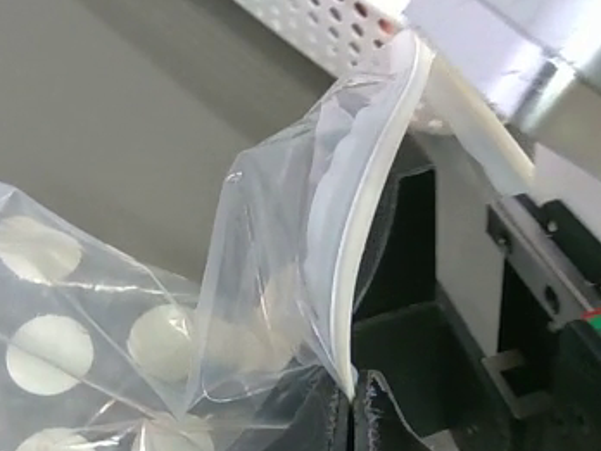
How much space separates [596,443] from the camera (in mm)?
114

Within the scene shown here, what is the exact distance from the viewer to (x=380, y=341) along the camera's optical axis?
0.181 m

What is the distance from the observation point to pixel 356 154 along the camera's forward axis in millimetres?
133

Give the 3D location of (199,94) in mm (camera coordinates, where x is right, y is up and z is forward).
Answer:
(-46, 60, 324)

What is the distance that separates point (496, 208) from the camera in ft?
0.489

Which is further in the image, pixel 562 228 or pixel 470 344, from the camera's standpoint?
pixel 470 344

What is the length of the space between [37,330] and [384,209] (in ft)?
0.542

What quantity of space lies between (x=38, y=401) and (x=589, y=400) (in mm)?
205

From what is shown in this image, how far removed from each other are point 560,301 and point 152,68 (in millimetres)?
250

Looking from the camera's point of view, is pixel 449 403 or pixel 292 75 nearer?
pixel 449 403

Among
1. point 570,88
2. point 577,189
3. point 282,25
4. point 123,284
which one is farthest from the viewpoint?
point 282,25

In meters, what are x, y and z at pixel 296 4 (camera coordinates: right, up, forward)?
(-0.001, 0.093, 0.298)

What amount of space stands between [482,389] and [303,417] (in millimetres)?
66

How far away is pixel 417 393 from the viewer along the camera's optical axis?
0.651 feet

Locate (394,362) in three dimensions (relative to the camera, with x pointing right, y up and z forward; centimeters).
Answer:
(2.7, -3.9, 18.7)

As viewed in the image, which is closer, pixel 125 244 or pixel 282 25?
pixel 125 244

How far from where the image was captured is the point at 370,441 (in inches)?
4.03

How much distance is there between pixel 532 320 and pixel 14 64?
271 millimetres

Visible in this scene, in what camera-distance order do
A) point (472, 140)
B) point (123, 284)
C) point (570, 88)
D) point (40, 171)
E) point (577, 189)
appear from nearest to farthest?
point (570, 88), point (577, 189), point (472, 140), point (123, 284), point (40, 171)

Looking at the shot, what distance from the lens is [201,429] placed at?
0.825 ft

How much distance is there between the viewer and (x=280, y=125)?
1.045 ft

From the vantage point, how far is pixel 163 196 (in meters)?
0.297

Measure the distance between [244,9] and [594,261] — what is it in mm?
266
